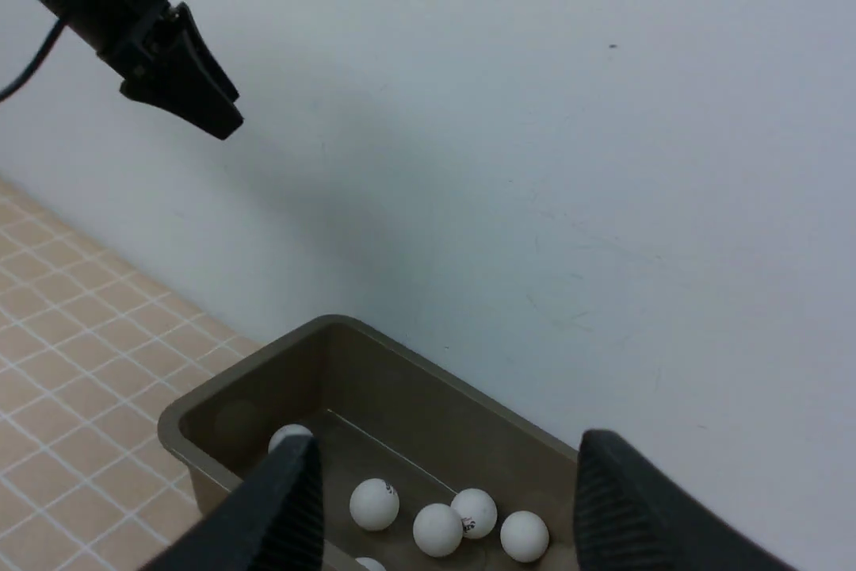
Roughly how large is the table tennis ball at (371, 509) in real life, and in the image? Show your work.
Actual size ≈ 4.0 cm
Edges: (360, 526), (388, 484)
Apparent size = √((388 − 360)² + (526 − 484)²) = 50 px
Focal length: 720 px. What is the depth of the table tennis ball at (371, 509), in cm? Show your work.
Depth = focal length × actual size ÷ apparent size = 720 × 4.0 ÷ 50 = 57.6 cm
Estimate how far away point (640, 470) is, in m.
0.099
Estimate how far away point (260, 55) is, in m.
0.628
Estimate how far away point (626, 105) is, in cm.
48.9
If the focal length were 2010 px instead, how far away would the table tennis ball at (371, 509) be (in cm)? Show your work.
Depth = focal length × actual size ÷ apparent size = 2010 × 4.0 ÷ 50 = 160.8 cm
